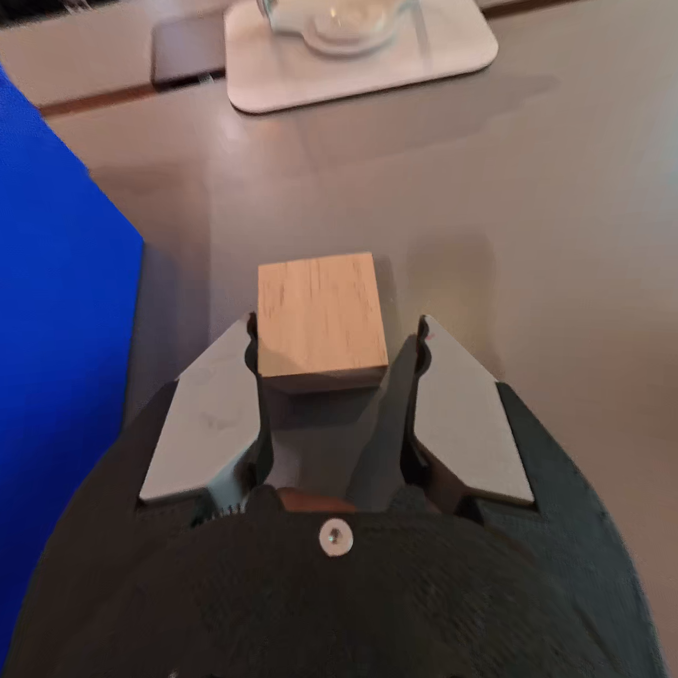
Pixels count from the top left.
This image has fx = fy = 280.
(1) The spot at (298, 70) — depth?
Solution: 0.244 meters
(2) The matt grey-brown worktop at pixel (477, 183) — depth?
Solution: 0.194 meters
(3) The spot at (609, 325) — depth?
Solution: 0.155 meters
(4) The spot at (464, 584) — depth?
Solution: 0.044 meters
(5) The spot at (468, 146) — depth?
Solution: 0.205 meters
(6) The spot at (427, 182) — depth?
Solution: 0.198 meters
